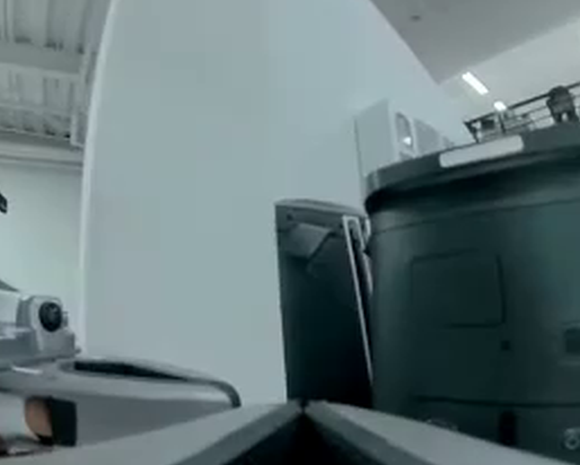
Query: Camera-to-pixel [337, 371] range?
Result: 88 centimetres
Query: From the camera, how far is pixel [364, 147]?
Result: 206 centimetres
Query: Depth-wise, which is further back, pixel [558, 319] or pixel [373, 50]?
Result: Pixel [373, 50]
